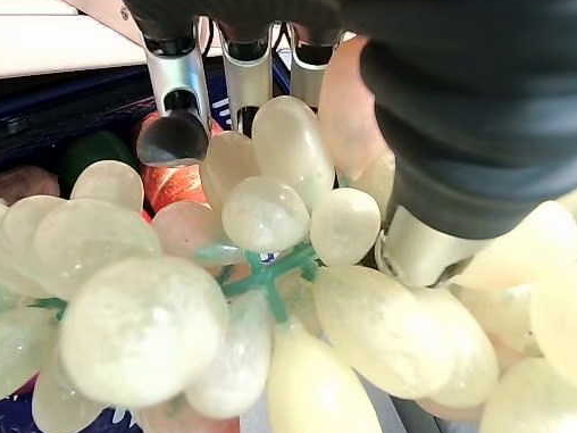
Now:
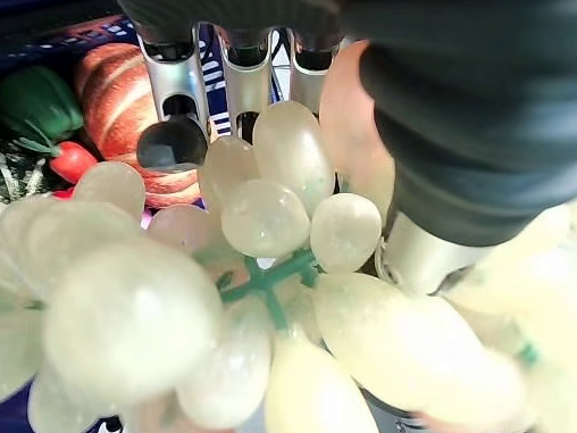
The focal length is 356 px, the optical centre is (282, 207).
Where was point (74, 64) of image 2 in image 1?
[132, 125]
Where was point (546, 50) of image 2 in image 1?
on the gripper
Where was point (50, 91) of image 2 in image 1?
[108, 148]
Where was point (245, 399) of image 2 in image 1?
moved
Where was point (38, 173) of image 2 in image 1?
hidden
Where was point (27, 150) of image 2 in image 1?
hidden
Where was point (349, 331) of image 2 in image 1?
moved
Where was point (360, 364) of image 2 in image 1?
moved
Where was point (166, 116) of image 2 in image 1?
on the gripper
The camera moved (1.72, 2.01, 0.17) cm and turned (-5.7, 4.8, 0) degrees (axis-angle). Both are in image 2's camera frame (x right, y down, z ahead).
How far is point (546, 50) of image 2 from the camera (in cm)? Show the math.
In image 1: it moves with the camera, so can't triangulate
Estimated depth ≈ 4.4 cm
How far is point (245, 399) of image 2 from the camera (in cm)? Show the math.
In image 1: it moved, so can't triangulate
Estimated depth ≈ 8.9 cm
